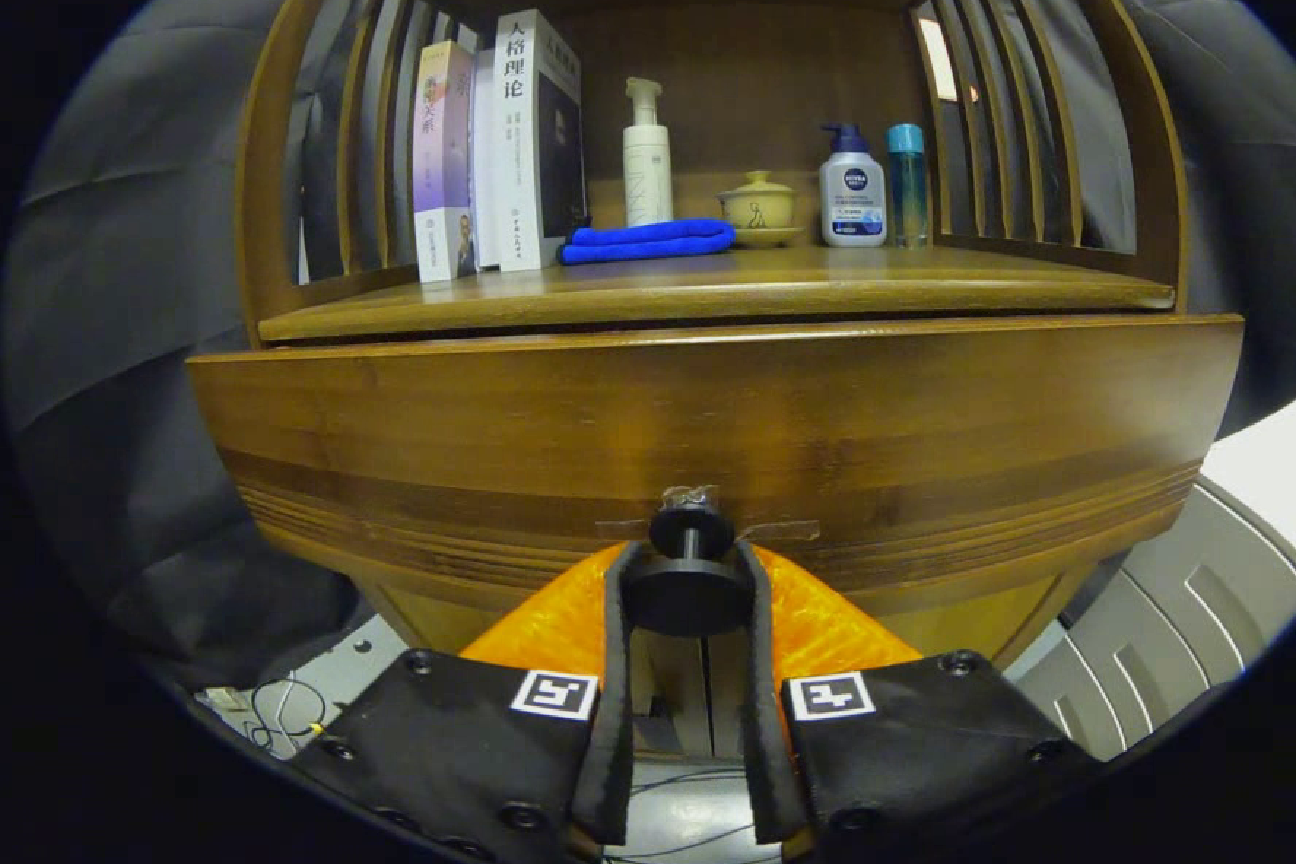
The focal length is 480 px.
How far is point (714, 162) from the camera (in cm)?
48.5
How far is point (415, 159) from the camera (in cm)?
29.1
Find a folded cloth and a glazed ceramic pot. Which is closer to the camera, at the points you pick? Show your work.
Folded cloth: at (648, 241), depth ≈ 35.4 cm
Glazed ceramic pot: at (758, 205), depth ≈ 40.5 cm
Comparison: 35.4 < 40.5
Closer: folded cloth
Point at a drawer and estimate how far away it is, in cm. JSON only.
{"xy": [711, 431], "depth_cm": 15.9}
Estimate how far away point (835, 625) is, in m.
0.092
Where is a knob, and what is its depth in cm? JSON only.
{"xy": [689, 577], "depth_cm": 11.5}
